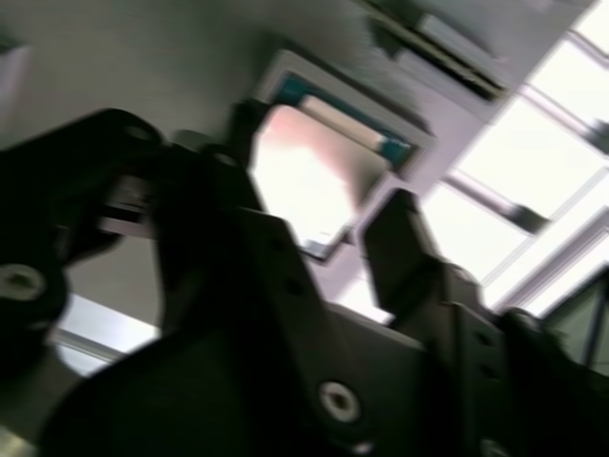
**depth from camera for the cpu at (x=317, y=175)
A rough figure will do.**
15 cm.

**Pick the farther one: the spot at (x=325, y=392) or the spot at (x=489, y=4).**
The spot at (x=489, y=4).

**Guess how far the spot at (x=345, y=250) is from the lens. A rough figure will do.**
17 cm.

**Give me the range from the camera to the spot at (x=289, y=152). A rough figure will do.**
15 cm.

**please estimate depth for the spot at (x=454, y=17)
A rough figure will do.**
14 cm.

